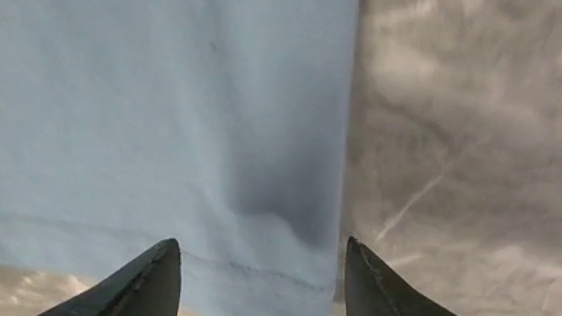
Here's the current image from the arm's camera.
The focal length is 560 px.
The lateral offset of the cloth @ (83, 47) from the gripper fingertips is 52 millimetres left.
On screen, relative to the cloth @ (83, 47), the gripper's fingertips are lower.
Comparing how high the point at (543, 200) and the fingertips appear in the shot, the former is higher.
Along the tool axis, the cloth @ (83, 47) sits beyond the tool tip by 53 millimetres.
